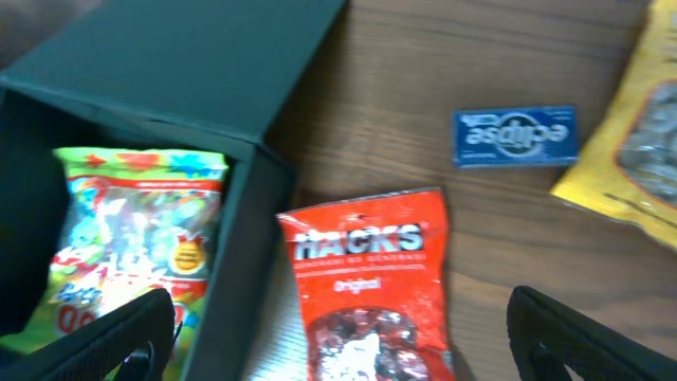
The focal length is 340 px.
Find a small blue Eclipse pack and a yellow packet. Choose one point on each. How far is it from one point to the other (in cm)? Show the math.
Small blue Eclipse pack: pixel (516, 134), depth ≈ 22.5 cm
Yellow packet: pixel (635, 138), depth ≈ 21.0 cm
Offset across the image ≈ 6.6 cm
Depth offset = 22.5 - 21.0 = 1.5 cm
Distance = sqrt(offset across the image^2 + depth offset^2) = sqrt(6.6^2 + 1.5^2) = 6.8 cm
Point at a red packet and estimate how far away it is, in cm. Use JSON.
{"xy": [364, 286], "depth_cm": 21.9}
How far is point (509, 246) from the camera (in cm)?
23.5
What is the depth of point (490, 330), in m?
0.23
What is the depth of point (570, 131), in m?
0.22
